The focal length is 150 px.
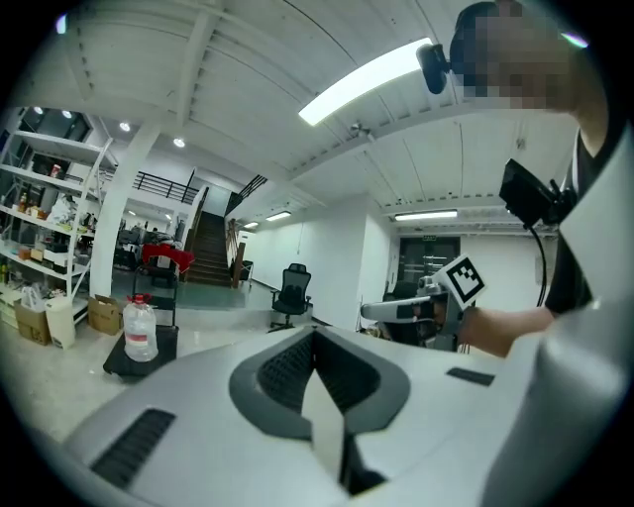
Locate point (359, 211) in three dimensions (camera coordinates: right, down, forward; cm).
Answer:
(90.8, -87.5, 291.5)

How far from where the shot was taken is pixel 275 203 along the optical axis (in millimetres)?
4122

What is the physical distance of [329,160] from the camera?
190.7cm

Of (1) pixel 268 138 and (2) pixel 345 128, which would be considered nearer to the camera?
(2) pixel 345 128

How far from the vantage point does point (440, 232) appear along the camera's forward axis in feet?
11.302

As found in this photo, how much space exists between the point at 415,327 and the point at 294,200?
3.979 m

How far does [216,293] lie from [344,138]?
142.40 inches

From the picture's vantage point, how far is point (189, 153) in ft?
16.115

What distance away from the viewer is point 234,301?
2.587m

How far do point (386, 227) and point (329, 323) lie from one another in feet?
8.835

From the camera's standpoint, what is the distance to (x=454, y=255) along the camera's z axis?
337.4cm

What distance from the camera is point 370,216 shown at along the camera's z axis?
292.9cm

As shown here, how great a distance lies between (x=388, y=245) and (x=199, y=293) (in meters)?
4.480

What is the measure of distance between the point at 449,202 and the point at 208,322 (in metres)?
4.676

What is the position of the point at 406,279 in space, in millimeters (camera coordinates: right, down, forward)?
(2905, 808, 4250)

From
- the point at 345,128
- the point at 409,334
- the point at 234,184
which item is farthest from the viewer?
the point at 234,184

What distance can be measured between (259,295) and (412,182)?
4.076 m

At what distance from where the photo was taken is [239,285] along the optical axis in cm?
418.8

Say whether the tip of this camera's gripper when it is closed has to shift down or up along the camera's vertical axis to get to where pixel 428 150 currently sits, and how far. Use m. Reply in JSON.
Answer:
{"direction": "up", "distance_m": 1.429}

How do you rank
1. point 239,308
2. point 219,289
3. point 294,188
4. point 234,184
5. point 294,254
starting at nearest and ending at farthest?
point 239,308 < point 294,188 < point 219,289 < point 294,254 < point 234,184

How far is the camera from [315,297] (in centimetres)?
328.2

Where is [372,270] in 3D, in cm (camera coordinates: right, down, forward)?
(122.8, 35.1, 301.0)

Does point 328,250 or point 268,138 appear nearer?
point 268,138

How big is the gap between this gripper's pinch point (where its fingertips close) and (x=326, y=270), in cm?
313.9

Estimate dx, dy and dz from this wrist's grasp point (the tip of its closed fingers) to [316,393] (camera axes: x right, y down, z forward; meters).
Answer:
(0.010, 1.211, 0.951)

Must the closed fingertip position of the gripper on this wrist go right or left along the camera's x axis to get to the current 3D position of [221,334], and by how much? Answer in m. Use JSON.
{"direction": "left", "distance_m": 1.326}

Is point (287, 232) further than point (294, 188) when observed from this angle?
Yes
